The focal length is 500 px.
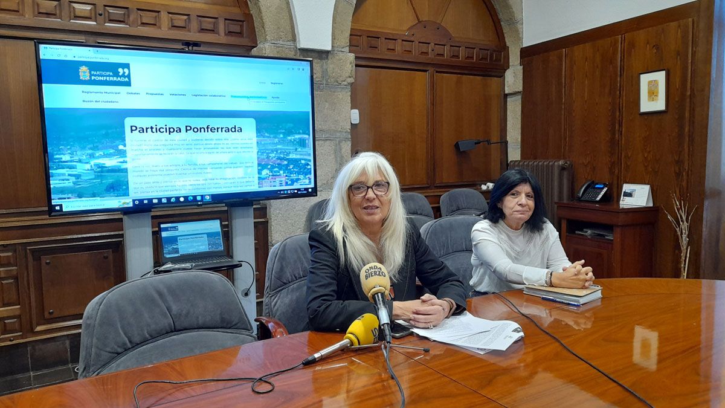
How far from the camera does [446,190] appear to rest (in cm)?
499

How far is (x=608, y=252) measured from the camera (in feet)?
13.1

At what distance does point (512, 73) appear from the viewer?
5.23 metres

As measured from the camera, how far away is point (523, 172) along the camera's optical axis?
2.36 m

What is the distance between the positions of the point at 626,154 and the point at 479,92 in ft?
5.11

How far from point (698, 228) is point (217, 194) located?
3504 millimetres

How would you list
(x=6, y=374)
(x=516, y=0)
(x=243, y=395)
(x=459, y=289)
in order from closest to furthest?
(x=243, y=395)
(x=459, y=289)
(x=6, y=374)
(x=516, y=0)

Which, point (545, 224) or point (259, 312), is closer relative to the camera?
point (545, 224)

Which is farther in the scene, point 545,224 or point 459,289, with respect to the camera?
point 545,224

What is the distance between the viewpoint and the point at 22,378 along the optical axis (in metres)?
3.13

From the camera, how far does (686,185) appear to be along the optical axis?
12.6 ft

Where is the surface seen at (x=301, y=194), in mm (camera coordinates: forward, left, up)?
(2881, 348, 52)

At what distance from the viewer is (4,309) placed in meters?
3.14

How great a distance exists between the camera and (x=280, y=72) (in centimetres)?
278

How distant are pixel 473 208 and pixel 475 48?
184 cm

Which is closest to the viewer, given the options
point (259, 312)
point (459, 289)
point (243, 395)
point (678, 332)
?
point (243, 395)

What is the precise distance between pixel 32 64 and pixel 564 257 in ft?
10.9

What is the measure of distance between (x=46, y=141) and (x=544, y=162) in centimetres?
413

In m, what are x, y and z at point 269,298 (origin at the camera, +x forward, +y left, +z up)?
(1.95, 0.36, -0.36)

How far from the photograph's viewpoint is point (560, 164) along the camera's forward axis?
4719 millimetres

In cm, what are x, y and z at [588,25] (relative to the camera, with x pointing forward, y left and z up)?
(456, -205, 162)

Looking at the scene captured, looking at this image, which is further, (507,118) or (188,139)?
(507,118)

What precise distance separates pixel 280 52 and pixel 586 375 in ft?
10.6
